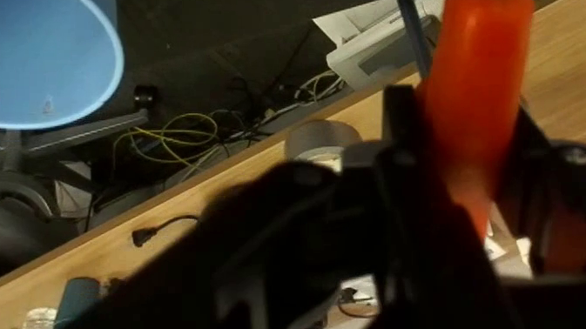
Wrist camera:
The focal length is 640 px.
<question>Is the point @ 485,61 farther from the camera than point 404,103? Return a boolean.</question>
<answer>False</answer>
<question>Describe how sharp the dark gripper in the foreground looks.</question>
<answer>blurry and out of focus</answer>
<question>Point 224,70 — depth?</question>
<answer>162.6 centimeters.</answer>
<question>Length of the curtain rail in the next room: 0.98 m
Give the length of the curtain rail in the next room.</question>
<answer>The curtain rail in the next room is 0.98 m long.</answer>
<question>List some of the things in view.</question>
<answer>blue round object, yellow cable, tape roll, black plug, wooden surface, orange object</answer>
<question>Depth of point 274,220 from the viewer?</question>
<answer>10.8 centimeters.</answer>
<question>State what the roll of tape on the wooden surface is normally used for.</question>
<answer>sticking or sealing things</answer>
